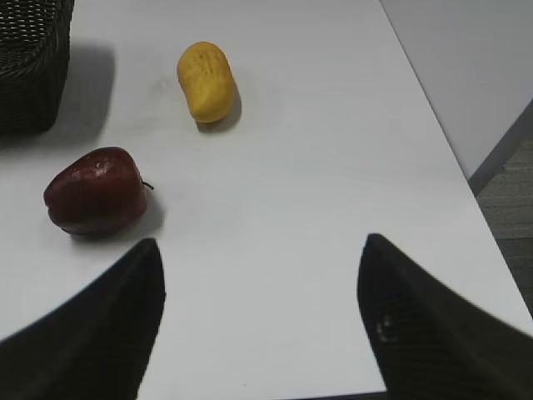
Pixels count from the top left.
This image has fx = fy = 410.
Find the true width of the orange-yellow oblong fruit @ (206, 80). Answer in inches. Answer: Around 2.2 inches across.
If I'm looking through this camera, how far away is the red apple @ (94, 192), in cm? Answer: Depth: 33.4 centimetres.
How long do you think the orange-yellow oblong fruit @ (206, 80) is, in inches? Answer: close to 4.0 inches
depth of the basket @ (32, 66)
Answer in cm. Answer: Estimated at 36.8 centimetres.
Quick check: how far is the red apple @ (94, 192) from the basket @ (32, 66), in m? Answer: Approximately 0.135 metres.
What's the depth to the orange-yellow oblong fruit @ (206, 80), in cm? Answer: 44.1 centimetres or so.
